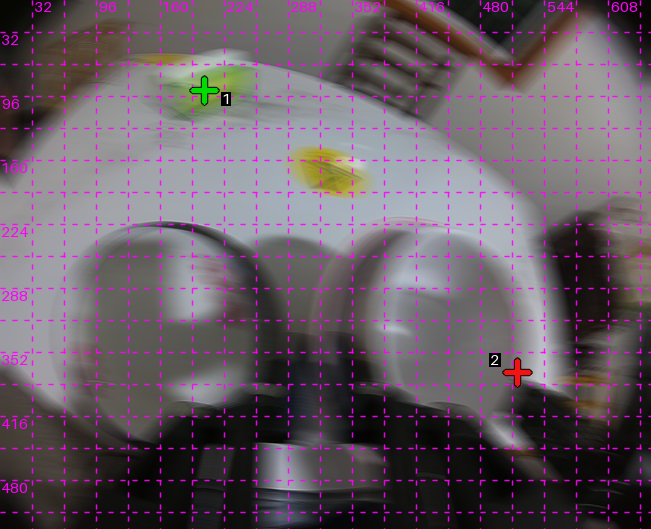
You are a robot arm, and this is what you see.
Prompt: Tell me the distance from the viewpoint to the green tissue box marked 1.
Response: 25.9 cm

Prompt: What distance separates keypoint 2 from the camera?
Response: 11.6 cm

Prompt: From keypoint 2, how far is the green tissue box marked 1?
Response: 46.9 cm

